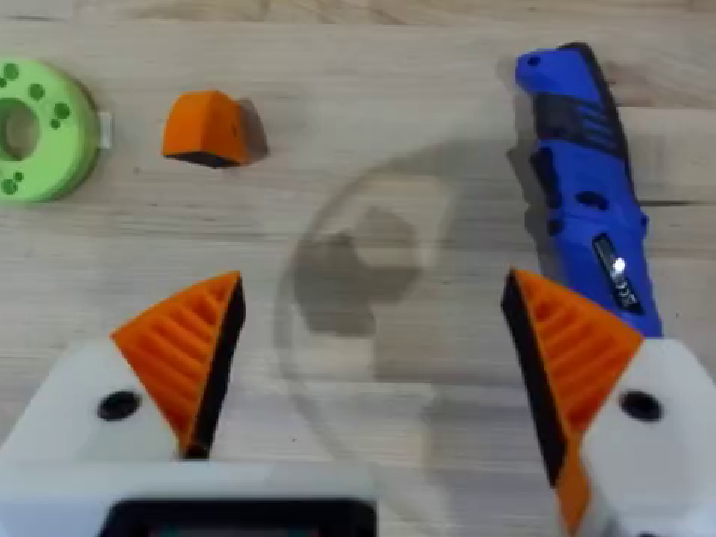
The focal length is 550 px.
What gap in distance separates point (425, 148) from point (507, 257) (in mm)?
86

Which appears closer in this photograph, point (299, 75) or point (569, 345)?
point (569, 345)

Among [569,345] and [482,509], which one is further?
[482,509]

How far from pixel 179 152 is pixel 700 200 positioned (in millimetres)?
305

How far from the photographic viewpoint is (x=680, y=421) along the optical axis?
0.370ft

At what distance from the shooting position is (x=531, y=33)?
32.9cm

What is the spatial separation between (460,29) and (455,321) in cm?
18.2

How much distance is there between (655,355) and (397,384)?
9.30 inches

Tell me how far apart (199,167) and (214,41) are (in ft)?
0.260

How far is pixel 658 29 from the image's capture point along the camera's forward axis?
1.063 feet

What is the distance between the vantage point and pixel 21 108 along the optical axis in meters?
0.347

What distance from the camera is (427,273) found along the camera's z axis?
0.348 m

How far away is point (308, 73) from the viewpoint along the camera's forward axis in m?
0.339

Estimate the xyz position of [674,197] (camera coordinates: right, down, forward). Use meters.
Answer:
(0.196, -0.044, 0.334)

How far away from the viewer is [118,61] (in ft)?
1.131

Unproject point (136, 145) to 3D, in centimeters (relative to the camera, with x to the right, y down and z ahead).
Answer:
(-14.2, -7.9, 35.0)

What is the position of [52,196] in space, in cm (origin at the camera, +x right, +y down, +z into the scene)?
(-19.2, -4.6, 34.5)

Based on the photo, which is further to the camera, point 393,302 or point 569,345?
point 393,302

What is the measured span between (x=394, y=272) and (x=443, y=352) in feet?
0.201

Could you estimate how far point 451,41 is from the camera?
332 mm

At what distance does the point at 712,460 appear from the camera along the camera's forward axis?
104 millimetres
